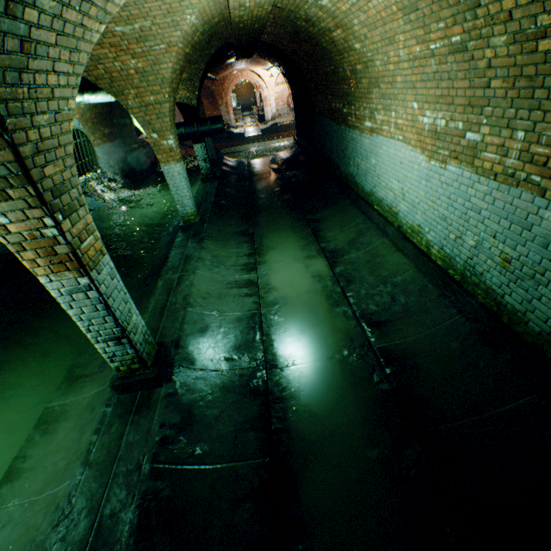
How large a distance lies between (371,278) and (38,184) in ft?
16.5

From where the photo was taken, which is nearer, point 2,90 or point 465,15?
point 2,90

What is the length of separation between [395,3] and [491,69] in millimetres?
1600

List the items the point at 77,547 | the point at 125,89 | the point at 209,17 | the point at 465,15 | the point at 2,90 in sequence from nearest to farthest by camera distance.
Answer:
the point at 2,90 < the point at 77,547 < the point at 465,15 < the point at 209,17 < the point at 125,89

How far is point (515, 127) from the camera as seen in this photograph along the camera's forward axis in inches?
111

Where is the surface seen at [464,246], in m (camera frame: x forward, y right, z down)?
(3.94, 2.70, -0.41)

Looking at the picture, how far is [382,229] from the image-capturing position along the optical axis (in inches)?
249

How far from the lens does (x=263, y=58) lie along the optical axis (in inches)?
585

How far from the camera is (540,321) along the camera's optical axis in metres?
2.99

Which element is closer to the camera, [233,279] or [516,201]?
[516,201]

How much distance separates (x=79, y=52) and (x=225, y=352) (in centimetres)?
386

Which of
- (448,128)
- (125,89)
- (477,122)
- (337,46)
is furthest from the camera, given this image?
(337,46)

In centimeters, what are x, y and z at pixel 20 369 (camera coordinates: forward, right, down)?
(500, -463, 171)

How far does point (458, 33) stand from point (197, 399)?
5.28 meters

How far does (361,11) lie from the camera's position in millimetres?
4191

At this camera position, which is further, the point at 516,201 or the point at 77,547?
the point at 516,201

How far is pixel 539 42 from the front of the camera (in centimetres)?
230

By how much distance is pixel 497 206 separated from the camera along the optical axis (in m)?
3.26

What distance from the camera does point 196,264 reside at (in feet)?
20.5

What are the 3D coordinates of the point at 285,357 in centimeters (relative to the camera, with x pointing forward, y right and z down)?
(439, 16, 131)

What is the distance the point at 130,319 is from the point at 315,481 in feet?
9.23

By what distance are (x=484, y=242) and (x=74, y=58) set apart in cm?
478

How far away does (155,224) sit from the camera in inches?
396
